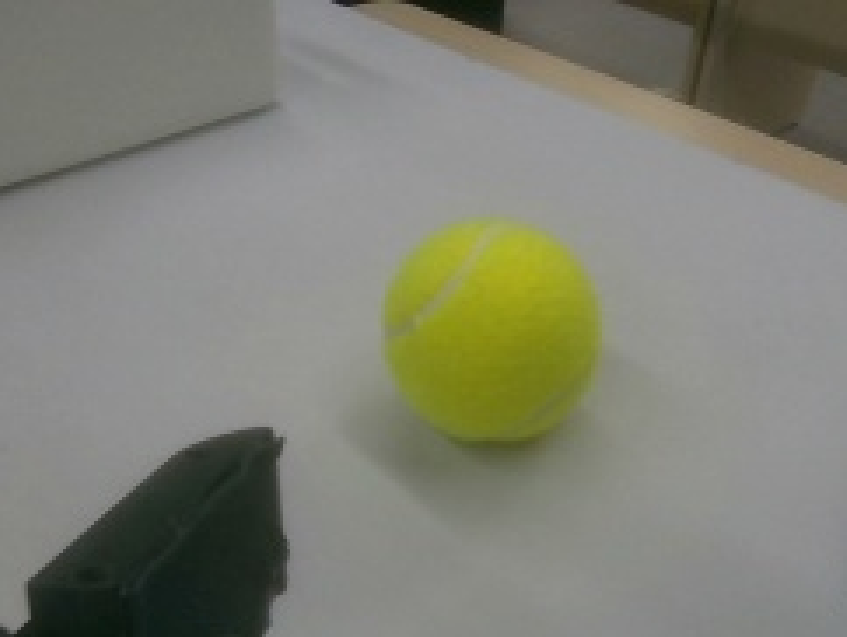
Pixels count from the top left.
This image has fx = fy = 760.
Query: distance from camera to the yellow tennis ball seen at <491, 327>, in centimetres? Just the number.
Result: 20.4
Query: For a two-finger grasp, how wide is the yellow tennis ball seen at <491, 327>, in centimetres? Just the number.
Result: 6.1
